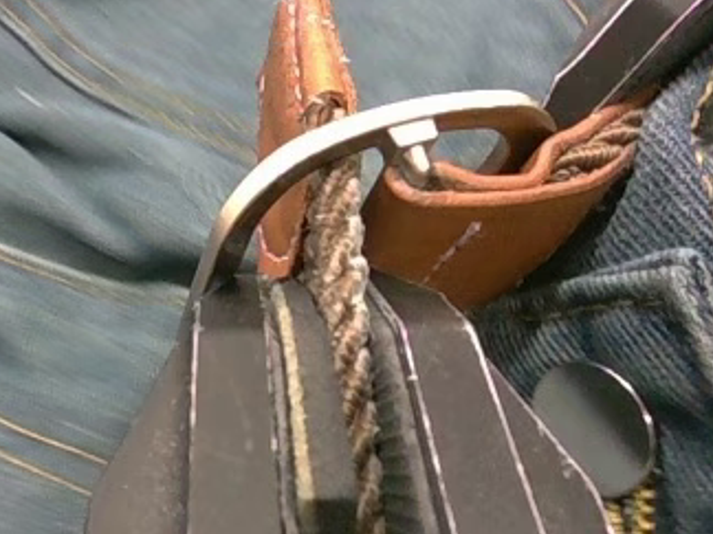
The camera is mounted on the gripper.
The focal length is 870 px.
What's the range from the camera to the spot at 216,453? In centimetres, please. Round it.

6

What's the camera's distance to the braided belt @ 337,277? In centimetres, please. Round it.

8

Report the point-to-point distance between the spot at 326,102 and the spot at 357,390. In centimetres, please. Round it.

3

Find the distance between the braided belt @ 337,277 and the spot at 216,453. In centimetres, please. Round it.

2

